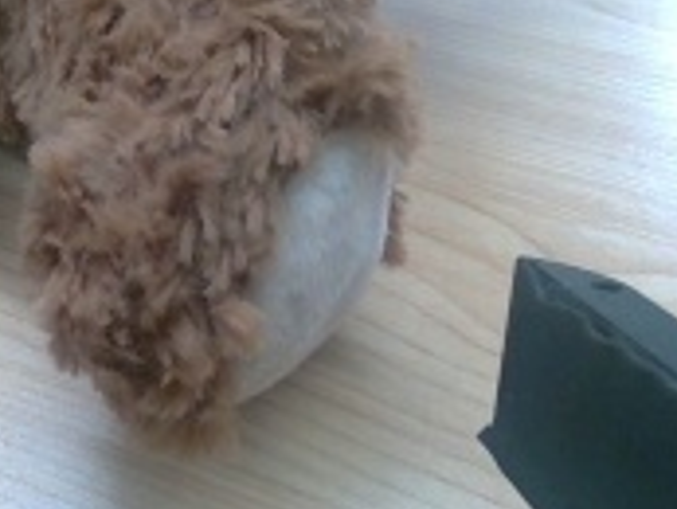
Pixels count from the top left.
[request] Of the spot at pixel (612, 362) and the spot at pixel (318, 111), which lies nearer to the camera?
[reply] The spot at pixel (612, 362) is nearer.
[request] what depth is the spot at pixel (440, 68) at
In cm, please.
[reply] The spot at pixel (440, 68) sits about 24.4 cm away.
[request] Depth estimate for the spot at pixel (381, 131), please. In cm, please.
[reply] I'd estimate 13.7 cm.
